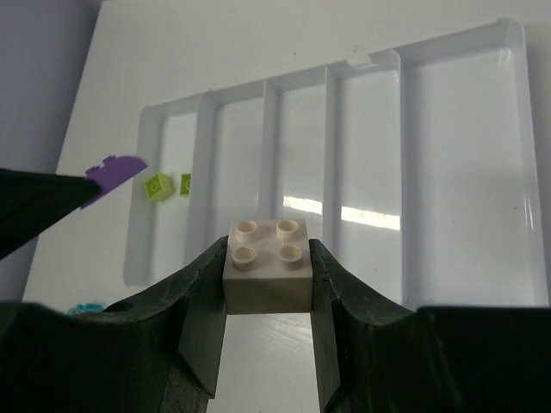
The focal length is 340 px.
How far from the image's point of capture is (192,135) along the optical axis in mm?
505

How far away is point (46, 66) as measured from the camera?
67.3 centimetres

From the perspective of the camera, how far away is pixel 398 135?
357 millimetres

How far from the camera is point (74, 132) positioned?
0.663 m

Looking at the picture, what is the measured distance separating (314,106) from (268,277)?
0.330 m

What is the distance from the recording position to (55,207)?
0.255 m

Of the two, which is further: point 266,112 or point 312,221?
point 266,112

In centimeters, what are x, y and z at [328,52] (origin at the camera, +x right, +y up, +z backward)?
(5.7, 18.8, -41.7)

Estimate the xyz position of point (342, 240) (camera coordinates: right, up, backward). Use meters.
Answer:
(0.065, -0.039, -0.369)

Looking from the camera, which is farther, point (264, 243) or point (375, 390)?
point (264, 243)

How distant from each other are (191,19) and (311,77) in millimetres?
282

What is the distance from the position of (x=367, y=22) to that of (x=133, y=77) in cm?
41.7

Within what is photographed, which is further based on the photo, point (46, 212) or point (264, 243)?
point (46, 212)

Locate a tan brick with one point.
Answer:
[268, 267]

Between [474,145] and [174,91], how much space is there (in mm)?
439

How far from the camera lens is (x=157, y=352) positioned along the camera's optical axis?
61mm

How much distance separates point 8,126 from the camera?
0.633 metres

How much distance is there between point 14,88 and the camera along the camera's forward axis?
633mm
